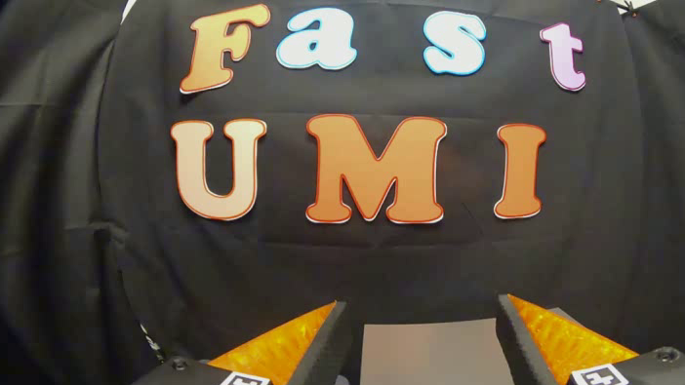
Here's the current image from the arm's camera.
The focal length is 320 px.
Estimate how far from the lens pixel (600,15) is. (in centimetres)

78.1

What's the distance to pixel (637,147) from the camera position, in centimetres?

77.5

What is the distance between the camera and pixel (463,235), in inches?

33.6

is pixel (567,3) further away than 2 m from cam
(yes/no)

no

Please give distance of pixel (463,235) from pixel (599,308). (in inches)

26.6

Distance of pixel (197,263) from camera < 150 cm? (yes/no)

yes

